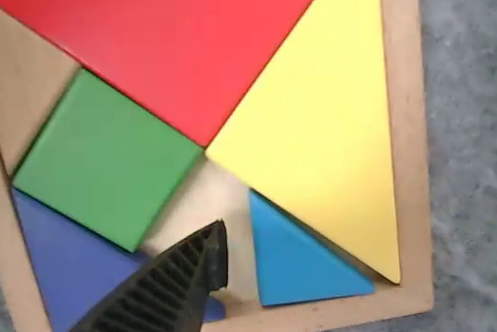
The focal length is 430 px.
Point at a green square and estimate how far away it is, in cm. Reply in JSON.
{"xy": [105, 159], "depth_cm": 12.1}
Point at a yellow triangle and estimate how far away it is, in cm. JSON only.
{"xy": [328, 130], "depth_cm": 12.5}
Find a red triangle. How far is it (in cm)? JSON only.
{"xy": [177, 35], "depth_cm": 11.7}
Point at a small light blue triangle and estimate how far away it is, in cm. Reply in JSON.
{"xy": [295, 264], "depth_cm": 12.9}
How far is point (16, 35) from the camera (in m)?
0.115
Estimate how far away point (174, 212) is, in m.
0.130
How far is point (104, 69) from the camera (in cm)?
11.8
